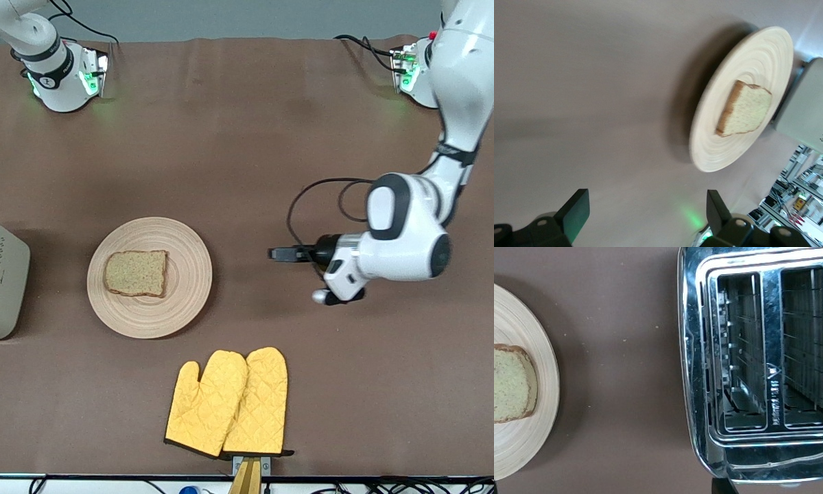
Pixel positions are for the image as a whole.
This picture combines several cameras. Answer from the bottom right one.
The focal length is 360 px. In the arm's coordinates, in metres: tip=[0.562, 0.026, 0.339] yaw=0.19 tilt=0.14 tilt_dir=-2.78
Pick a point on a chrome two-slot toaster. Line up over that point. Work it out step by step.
Chrome two-slot toaster: pixel (772, 343)
Going straight down, the gripper lands at: (654, 360)
Gap right in the picture ≈ 0.113 m
Gap up in the picture ≈ 0.044 m
Picture right, in the arm's axes = (cos(yaw), sin(yaw)) = (cos(0.19), sin(0.19)) = (0.982, 0.189)
Picture up, in the arm's axes = (-sin(yaw), cos(yaw)) = (-0.189, 0.982)
Move = gap right * picture right + gap up * picture up = 0.113 * (0.982, 0.189) + 0.044 * (-0.189, 0.982) = (0.103, 0.065) m
New position = tip + move = (0.562, 0.026) + (0.103, 0.065) = (0.665, 0.091) m
Length of the move = sqrt(0.103^2 + 0.065^2) = 0.122 m
Lined up before moving (within 0.02 m)? 0.122 >= 0.02, so no
